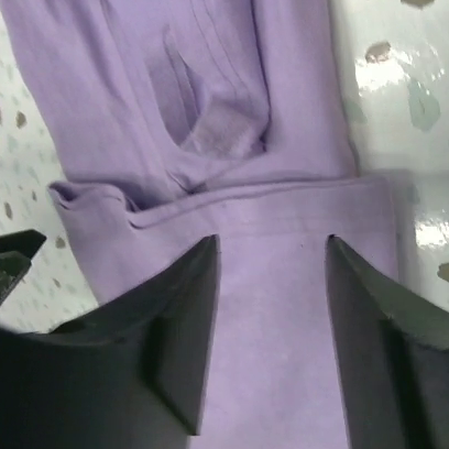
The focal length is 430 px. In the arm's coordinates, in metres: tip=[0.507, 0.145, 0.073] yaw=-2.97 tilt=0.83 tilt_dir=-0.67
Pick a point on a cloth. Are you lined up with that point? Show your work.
Cloth: pixel (172, 46)
Going straight down, the gripper lands at: (338, 209)
Gap right in the image ≈ -0.088 m
Gap up in the image ≈ 0.069 m
Image right, in the arm's axes = (cos(yaw), sin(yaw)) = (cos(-2.97), sin(-2.97)) = (-0.985, -0.171)
Image up, in the arm's axes = (-sin(yaw), cos(yaw)) = (0.171, -0.985)
Move = gap right × image right + gap up × image up = -0.088 × (-0.985, -0.171) + 0.069 × (0.171, -0.985) = (0.098, -0.053) m
Target = tip + move = (0.507, 0.145) + (0.098, -0.053) = (0.605, 0.092) m
Distance to move = √(0.098² + (-0.053)²) = 0.111 m
Lined up (within 0.02 m)? 0.111 ≥ 0.02, so no
